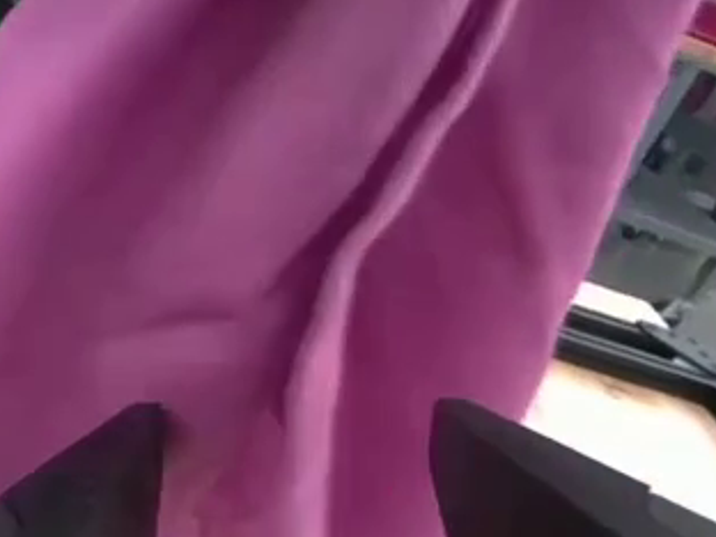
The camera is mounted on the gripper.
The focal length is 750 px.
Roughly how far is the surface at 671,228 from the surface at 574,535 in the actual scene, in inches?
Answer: 130.5
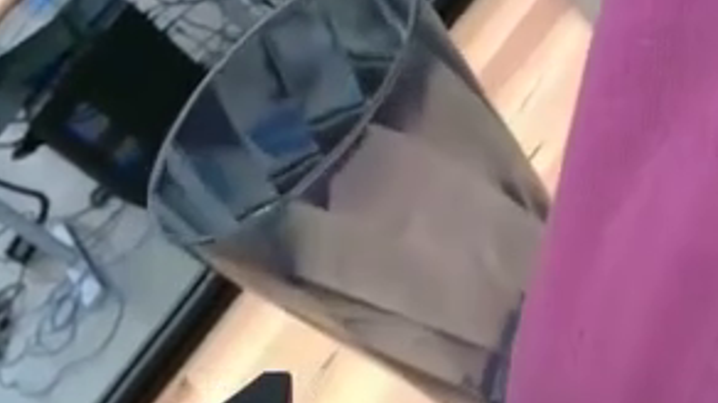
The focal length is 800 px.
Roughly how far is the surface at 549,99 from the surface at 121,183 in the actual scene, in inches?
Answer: 91.4
